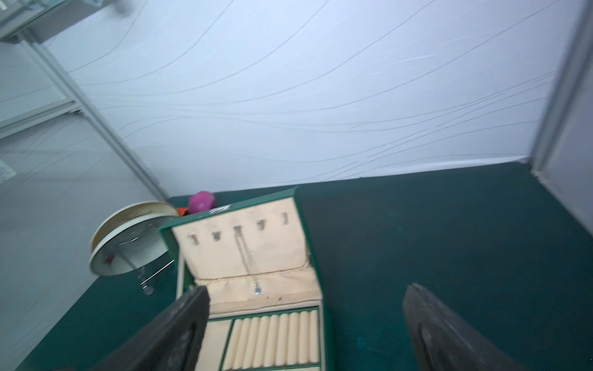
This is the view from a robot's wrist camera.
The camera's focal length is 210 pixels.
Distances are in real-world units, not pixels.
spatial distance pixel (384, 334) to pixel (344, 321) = 65 mm
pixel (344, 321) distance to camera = 358 mm
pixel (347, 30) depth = 445 mm
